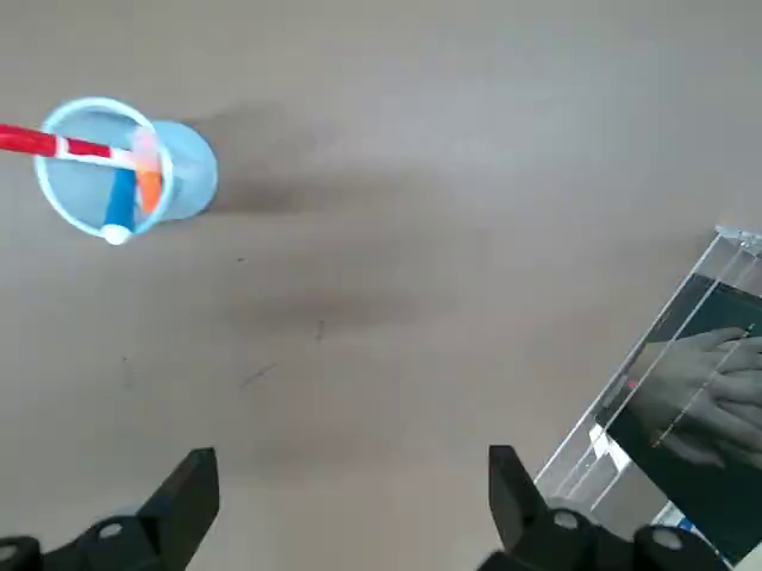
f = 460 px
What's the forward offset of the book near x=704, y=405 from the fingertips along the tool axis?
That'd be 0.192 m.
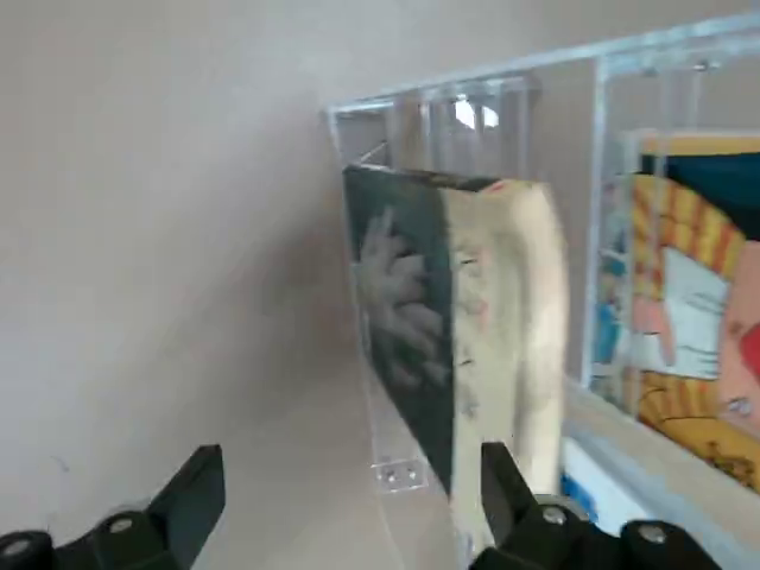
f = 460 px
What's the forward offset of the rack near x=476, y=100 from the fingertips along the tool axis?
That'd be 0.193 m.
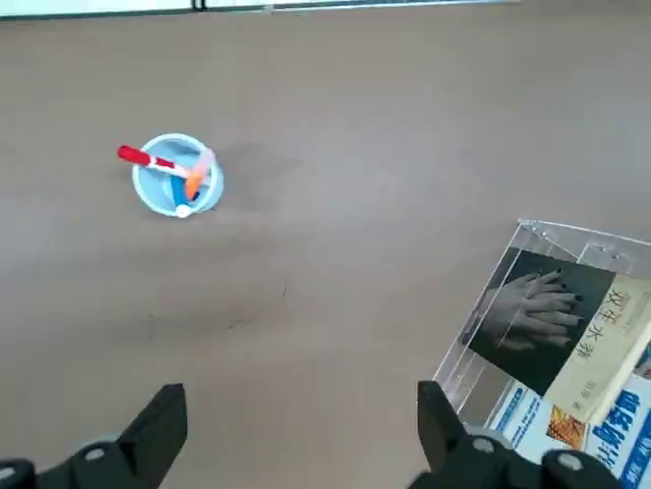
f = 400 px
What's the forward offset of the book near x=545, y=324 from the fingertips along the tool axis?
That'd be 0.322 m.
